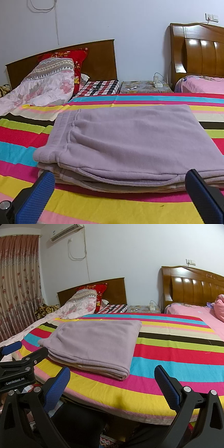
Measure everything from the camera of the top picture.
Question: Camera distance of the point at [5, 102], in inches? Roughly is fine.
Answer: 48 inches

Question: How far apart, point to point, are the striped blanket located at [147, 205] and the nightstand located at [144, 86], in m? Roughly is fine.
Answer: 1.41 meters

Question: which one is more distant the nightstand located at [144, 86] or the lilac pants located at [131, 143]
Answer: the nightstand

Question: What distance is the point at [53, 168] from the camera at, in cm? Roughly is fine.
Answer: 23 centimeters

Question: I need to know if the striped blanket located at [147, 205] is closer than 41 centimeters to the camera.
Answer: yep

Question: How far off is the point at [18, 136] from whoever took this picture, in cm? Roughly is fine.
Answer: 42 centimeters

